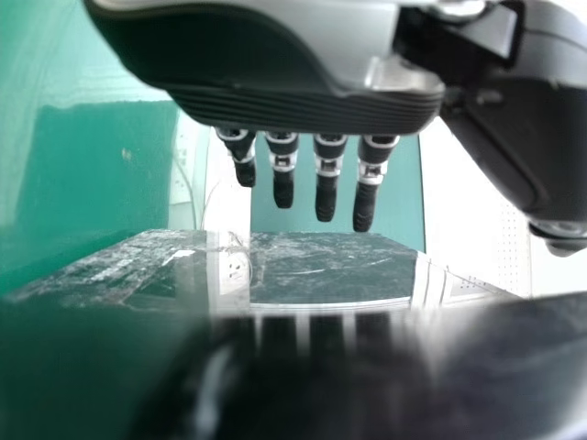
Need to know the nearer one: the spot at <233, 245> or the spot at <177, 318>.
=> The closer one is the spot at <177, 318>.
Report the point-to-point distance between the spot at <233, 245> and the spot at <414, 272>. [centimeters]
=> I'd say 15.1 centimeters.
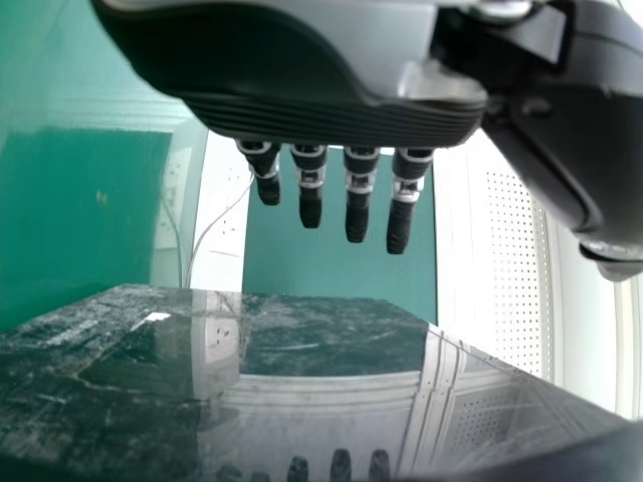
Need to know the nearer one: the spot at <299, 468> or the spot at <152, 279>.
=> The closer one is the spot at <299, 468>.
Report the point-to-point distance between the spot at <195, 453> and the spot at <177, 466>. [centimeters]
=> I'd say 0.8 centimeters.
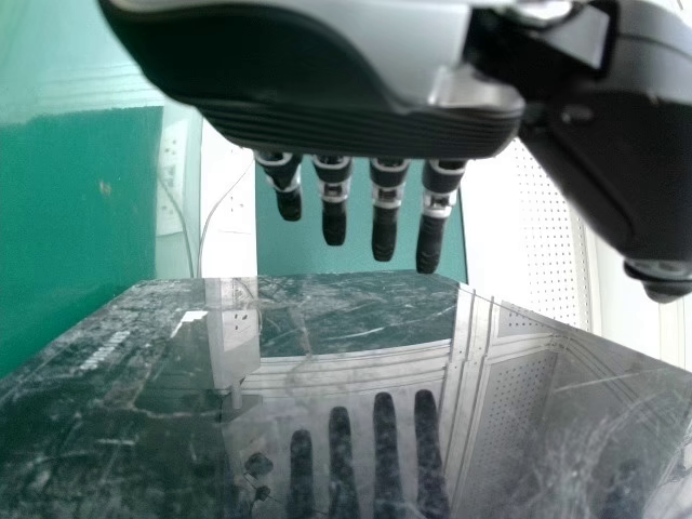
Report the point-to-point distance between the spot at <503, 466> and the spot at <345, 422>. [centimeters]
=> I'd say 4.8 centimeters.
